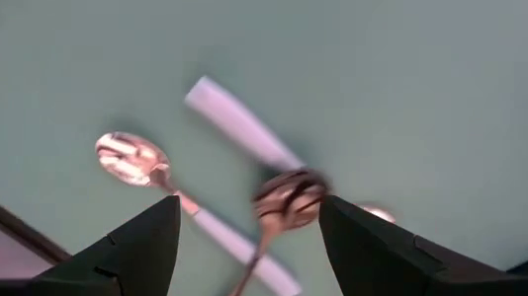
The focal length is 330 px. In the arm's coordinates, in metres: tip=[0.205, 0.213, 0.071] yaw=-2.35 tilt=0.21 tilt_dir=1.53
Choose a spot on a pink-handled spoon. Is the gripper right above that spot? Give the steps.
Pink-handled spoon: at (239, 135)
Where the gripper would land: (269, 132)
Offset right in the picture: about -0.016 m
Offset up in the picture: about -0.003 m
Picture right, in the arm's axes = (cos(yaw), sin(yaw)) = (cos(-2.35), sin(-2.35)) = (-0.703, -0.711)
Picture up, in the arm's axes = (-sin(yaw), cos(yaw)) = (0.711, -0.703)
Move = offset right * picture right + offset up * picture up = -0.016 * (-0.703, -0.711) + (-0.003) * (0.711, -0.703) = (0.009, 0.013) m
Goal = tip + move = (0.205, 0.213) + (0.009, 0.013) = (0.214, 0.226) m
Length of the move = sqrt(0.009^2 + 0.013^2) = 0.016 m
Lined up (within 0.02 m)? 0.016 < 0.02, so yes
